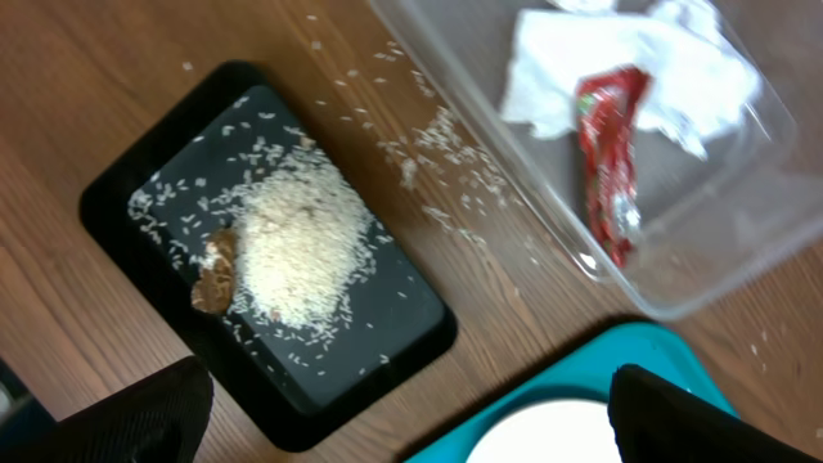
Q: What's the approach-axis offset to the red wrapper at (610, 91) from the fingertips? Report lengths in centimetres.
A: 23.4 cm forward.
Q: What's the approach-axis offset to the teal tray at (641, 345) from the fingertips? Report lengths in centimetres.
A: 20.4 cm forward.
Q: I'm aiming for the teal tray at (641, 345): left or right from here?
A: Pretty sure it's right.
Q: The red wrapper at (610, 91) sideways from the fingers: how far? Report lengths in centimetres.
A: That's 13.8 cm right.
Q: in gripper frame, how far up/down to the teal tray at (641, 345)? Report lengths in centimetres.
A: You'd move 16.8 cm down.
